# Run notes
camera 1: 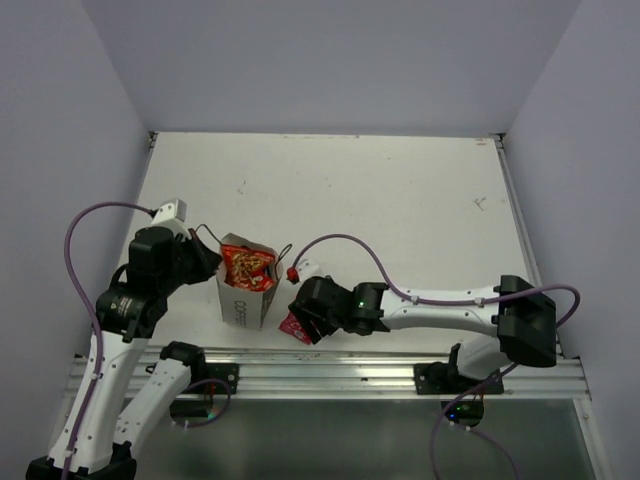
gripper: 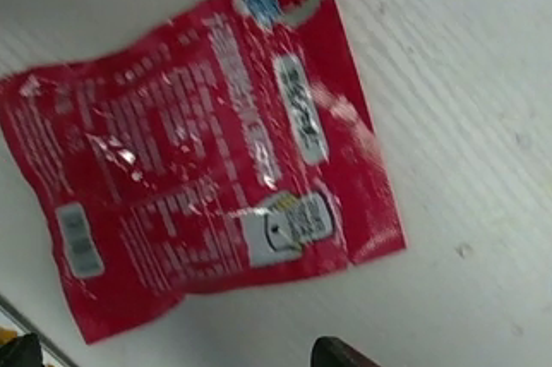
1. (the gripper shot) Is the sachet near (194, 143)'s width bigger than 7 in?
Nope.
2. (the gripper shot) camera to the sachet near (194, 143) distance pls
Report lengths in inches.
7.6
